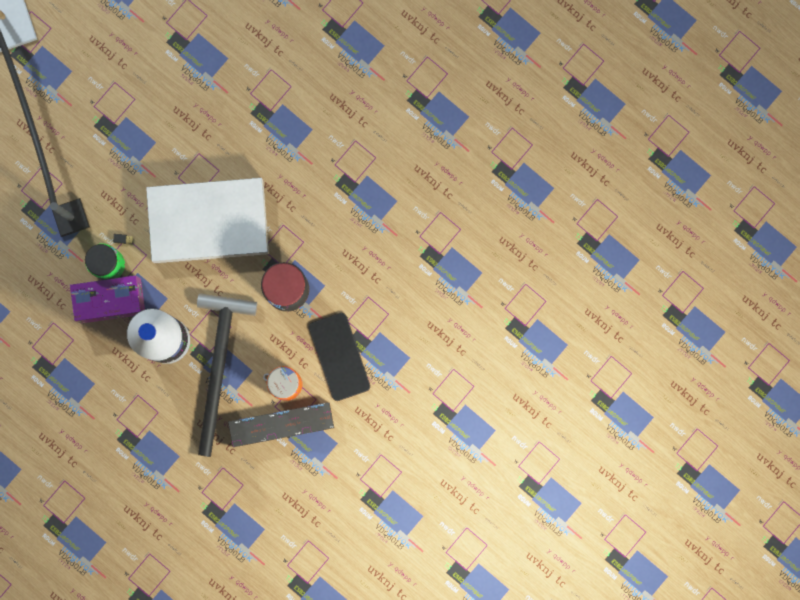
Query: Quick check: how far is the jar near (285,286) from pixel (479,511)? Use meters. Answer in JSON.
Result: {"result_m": 0.56}
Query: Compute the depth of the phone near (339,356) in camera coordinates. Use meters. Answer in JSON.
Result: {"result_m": 4.02}
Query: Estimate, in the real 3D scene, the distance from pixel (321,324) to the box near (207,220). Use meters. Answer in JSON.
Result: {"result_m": 0.29}
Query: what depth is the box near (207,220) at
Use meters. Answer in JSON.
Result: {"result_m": 4.00}
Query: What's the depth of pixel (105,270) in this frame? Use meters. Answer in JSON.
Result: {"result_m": 3.93}
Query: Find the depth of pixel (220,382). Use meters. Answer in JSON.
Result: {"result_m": 4.01}
